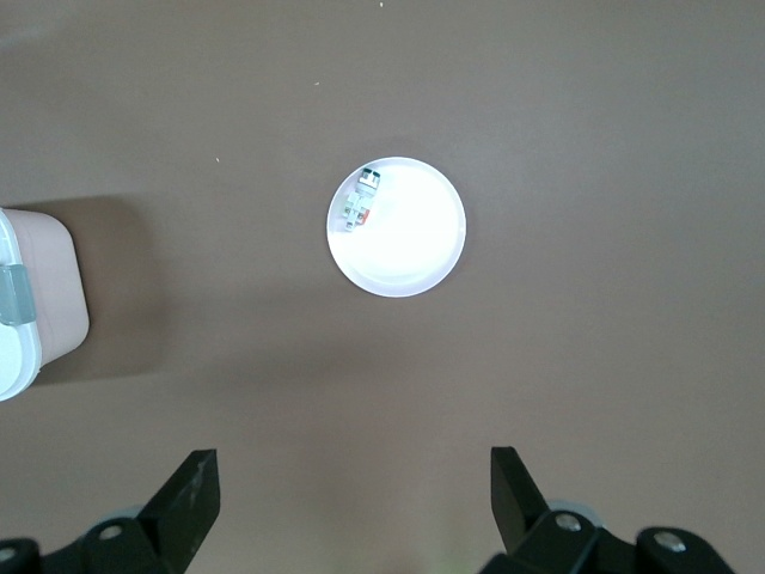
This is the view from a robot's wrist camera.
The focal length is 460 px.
Can you tell whether the round pale plate is broader than 0.33 m? Yes or no? Answer: no
